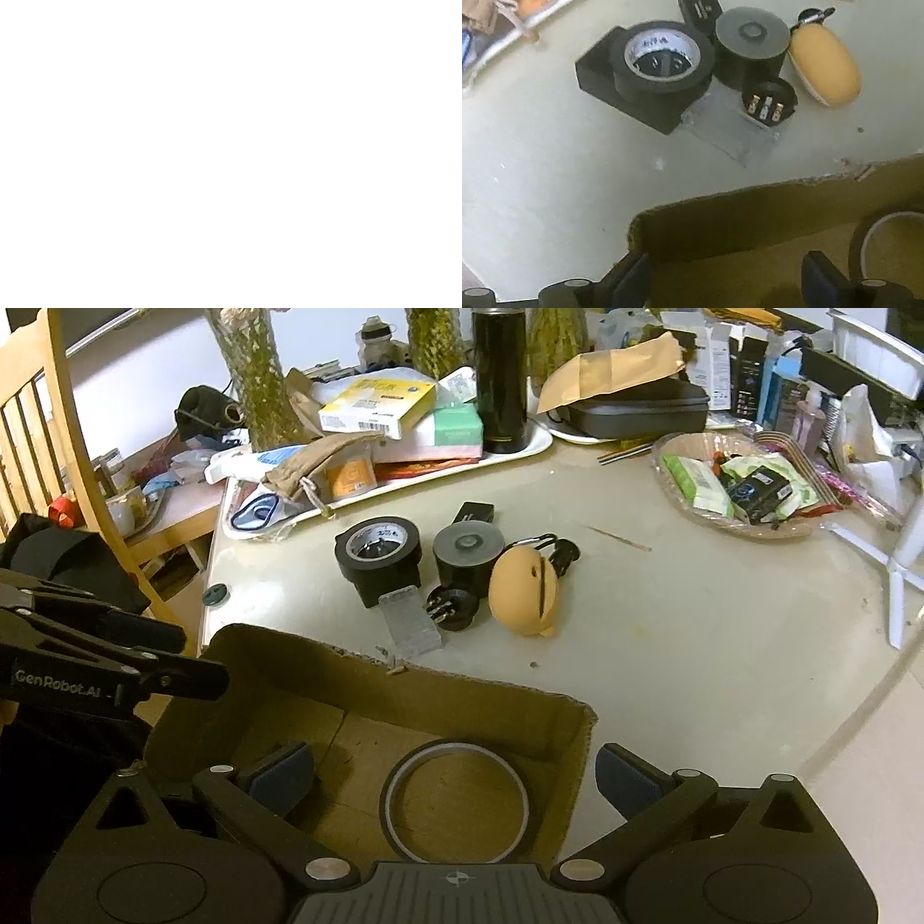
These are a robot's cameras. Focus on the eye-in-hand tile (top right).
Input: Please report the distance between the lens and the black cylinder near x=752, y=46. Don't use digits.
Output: thirty-three centimetres
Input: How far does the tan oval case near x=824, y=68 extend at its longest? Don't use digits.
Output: seven centimetres
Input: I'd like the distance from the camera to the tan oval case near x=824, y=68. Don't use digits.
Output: thirty-two centimetres
